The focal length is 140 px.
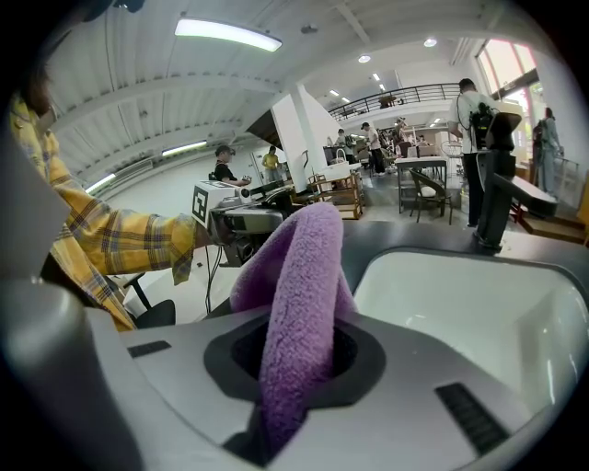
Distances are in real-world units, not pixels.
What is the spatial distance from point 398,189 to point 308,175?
2.23 metres

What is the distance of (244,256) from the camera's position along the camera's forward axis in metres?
0.22

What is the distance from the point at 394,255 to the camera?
20.6 centimetres

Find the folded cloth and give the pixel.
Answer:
(300, 295)

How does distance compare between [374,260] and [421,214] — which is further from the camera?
[421,214]

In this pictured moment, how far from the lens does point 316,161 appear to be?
2478mm

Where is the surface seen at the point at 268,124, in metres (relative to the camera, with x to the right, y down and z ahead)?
(-0.886, -3.347, 3.488)

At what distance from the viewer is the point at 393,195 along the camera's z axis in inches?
81.86

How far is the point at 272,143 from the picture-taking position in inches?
170.41

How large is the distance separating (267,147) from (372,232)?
5936 mm

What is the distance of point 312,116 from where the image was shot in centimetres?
221.3

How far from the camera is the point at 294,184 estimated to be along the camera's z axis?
3418 mm

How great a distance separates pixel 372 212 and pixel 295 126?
2.90 meters

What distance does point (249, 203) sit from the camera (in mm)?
231

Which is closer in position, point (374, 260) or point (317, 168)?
point (374, 260)

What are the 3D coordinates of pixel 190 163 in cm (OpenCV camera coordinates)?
(-349.9, -237.8, 359.5)

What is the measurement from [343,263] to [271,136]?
16.988 feet

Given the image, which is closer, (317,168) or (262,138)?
(317,168)
